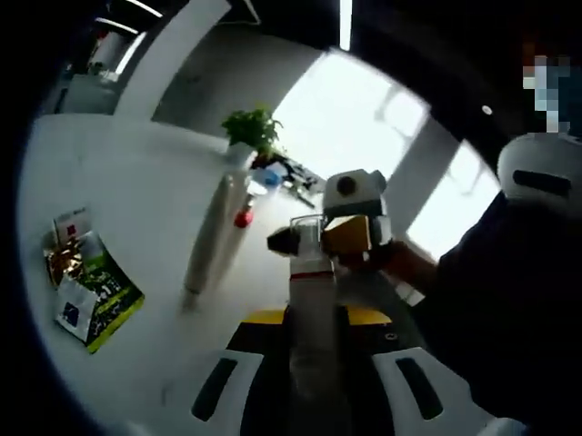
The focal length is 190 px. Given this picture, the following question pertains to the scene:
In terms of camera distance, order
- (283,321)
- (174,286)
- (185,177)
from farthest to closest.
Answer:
1. (185,177)
2. (174,286)
3. (283,321)

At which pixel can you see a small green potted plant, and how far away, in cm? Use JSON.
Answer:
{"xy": [252, 129], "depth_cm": 91.4}

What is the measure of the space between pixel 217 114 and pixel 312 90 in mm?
1318

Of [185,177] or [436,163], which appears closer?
[185,177]

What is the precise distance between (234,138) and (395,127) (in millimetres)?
2048

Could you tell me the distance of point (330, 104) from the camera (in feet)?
6.790

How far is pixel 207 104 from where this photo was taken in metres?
2.059

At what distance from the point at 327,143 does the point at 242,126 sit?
150.6 centimetres

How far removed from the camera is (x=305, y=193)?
1.283 meters

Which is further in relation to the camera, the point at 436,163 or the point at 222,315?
the point at 436,163

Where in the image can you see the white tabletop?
[136, 182]

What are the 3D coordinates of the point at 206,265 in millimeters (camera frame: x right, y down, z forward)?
(-109, 44, 179)

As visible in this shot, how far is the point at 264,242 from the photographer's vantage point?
18.05 inches

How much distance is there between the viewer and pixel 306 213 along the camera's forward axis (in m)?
0.926

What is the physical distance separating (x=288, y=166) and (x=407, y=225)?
72.25 inches

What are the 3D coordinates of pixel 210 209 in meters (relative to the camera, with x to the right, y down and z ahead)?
(-0.086, -0.012, 0.151)

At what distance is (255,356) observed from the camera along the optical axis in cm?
6.1

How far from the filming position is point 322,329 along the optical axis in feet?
0.308

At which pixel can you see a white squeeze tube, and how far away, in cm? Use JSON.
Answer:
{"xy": [215, 232], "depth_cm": 16.3}

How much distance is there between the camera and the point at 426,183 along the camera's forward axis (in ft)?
7.180
